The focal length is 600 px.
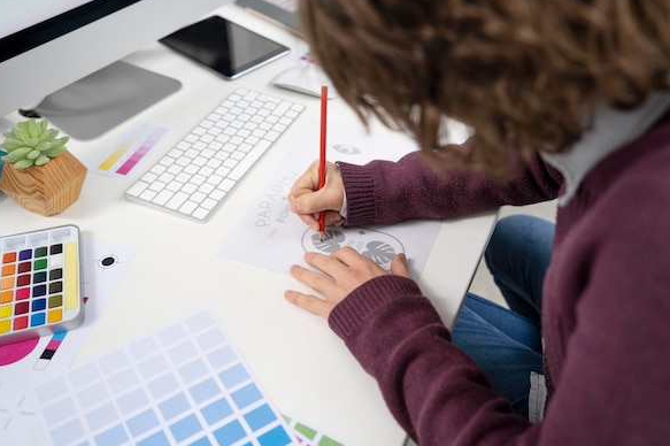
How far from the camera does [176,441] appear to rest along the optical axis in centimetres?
50

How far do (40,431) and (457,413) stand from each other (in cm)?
35

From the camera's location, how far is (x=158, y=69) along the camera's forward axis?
3.16ft

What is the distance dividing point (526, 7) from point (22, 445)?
506mm

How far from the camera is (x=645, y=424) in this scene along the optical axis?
393mm

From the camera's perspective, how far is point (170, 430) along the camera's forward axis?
0.50 metres

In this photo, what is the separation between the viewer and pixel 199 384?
21.1 inches

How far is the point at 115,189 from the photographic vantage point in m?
0.75

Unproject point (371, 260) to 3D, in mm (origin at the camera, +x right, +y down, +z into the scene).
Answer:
(40, 40, 645)

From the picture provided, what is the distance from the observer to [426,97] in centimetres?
42

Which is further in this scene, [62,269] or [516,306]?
[516,306]

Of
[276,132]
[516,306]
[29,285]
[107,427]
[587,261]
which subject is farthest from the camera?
[516,306]

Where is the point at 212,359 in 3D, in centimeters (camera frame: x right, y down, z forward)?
(-11, 13, 56)

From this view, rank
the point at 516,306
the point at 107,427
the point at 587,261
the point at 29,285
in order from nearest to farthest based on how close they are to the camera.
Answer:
the point at 587,261
the point at 107,427
the point at 29,285
the point at 516,306

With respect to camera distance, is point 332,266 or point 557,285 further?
point 332,266

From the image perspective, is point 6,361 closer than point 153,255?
Yes

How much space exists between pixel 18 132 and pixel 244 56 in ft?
1.30

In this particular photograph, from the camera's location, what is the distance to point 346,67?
42cm

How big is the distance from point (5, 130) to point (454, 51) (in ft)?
2.33

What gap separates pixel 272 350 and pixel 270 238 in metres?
0.15

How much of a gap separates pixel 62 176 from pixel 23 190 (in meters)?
0.05

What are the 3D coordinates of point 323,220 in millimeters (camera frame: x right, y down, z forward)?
(-13, -3, 685)

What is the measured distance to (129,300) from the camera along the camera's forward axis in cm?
61
